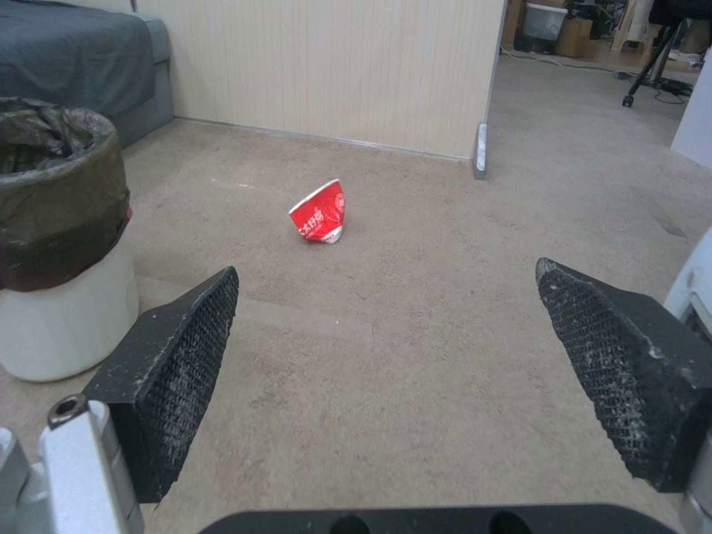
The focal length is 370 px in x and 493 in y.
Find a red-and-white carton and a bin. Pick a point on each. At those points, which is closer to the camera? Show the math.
Red-and-white carton: at (320, 214), depth ~ 89.1 cm
Bin: at (67, 319), depth ~ 52.4 cm
Comparison: 52.4 < 89.1
Closer to the camera: bin
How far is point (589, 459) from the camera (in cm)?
47.4
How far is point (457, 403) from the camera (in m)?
0.528
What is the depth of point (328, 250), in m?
0.829
